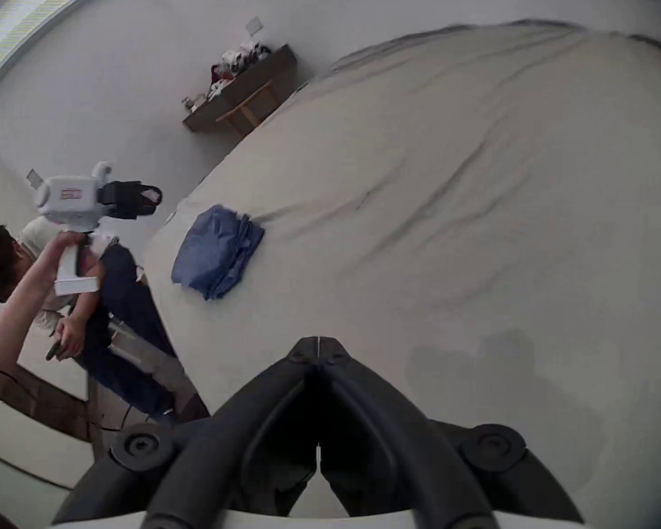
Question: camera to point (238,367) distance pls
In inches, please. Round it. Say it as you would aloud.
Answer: twelve inches

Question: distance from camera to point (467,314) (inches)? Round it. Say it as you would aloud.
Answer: eight inches

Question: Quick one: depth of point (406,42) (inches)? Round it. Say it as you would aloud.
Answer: twenty-three inches

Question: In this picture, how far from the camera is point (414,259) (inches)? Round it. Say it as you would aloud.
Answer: ten inches

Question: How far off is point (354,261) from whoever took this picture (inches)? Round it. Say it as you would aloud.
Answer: twelve inches

